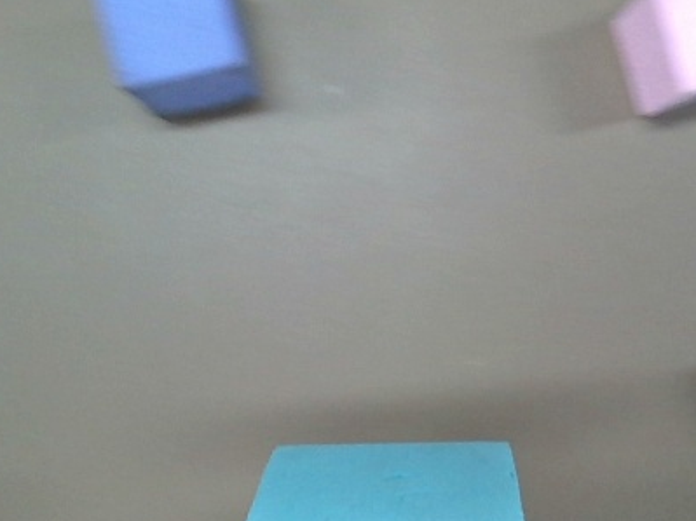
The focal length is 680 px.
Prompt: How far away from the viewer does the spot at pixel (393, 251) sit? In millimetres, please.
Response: Roughly 404 mm.

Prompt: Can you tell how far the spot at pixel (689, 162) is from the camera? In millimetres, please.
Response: It's 400 mm away.

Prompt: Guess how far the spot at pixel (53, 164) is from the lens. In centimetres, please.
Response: Maybe 41 cm.

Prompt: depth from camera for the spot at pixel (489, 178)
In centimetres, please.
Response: 40 cm.

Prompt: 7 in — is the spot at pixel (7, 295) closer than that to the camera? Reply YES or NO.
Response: NO

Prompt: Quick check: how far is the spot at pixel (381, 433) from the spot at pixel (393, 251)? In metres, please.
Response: The distance is about 0.11 m.

